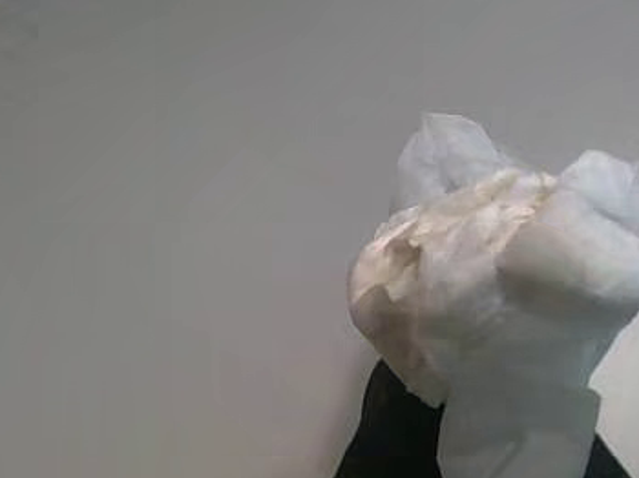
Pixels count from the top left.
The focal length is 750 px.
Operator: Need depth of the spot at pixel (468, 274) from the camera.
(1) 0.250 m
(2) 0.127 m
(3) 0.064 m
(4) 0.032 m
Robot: 3
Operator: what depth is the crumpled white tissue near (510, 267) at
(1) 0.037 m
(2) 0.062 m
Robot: 2
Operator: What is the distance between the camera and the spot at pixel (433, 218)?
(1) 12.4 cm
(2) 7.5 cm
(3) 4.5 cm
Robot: 2
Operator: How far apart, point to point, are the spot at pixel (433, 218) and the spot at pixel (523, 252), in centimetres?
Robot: 1.5 cm
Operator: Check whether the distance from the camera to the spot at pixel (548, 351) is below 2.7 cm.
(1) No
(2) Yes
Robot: 1
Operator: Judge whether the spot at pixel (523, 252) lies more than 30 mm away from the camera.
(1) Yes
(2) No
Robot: 1
